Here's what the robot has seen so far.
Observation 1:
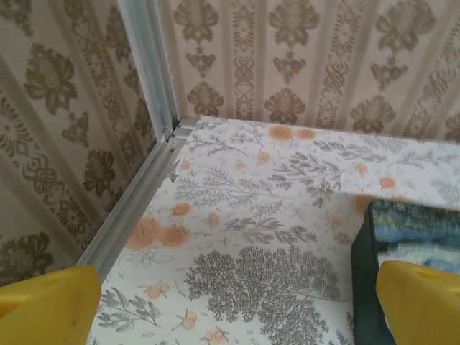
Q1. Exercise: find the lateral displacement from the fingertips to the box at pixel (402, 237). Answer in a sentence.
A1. For the fingers to line up with the box at pixel (402, 237), the hand should shift 5.5 inches right.

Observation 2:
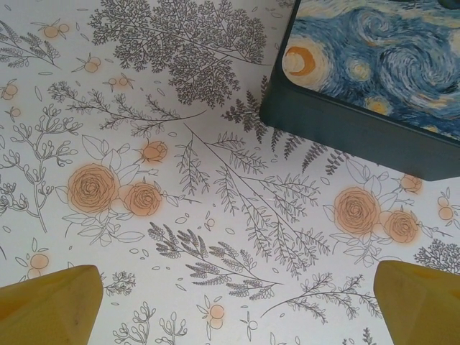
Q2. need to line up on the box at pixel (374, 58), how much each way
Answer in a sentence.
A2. To face the box at pixel (374, 58) head-on, the hand should translate 3.4 inches right and 2.4 inches up.

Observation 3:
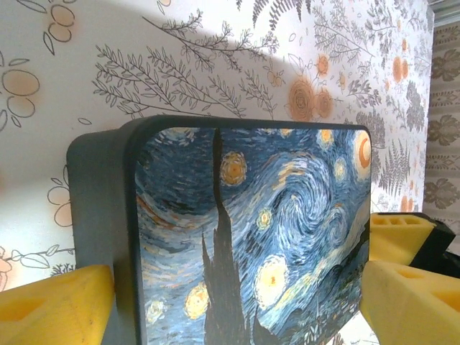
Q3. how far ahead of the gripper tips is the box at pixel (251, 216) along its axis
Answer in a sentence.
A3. The forward offset of the box at pixel (251, 216) from the gripper's fingertips along the gripper's axis is 0.9 inches.

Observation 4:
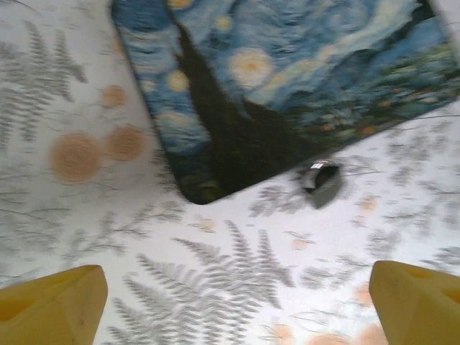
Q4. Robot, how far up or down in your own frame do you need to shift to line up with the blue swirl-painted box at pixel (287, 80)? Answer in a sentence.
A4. The end-effector-frame vertical offset from the gripper line to the blue swirl-painted box at pixel (287, 80) comes out to 2.0 inches up.

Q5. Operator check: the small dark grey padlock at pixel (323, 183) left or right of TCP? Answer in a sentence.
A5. Measured against the claw, the small dark grey padlock at pixel (323, 183) lies right.

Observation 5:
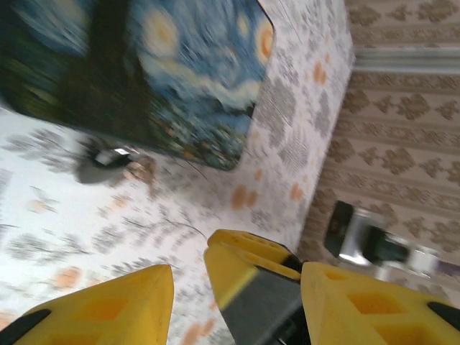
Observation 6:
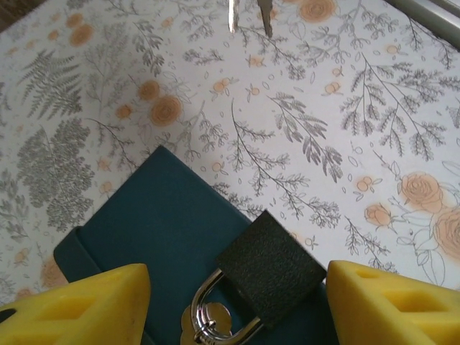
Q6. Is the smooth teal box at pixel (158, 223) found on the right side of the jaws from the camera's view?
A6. No

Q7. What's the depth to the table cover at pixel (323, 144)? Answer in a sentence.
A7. The depth of the table cover at pixel (323, 144) is 9.9 inches.

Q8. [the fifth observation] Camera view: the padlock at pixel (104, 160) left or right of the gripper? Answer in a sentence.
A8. To center on the padlock at pixel (104, 160), the arm must translate left.

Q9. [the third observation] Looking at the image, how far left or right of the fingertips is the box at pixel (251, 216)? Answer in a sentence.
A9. The side offset from the fingertips to the box at pixel (251, 216) works out to 0.2 inches right.

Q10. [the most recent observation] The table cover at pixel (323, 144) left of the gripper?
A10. No

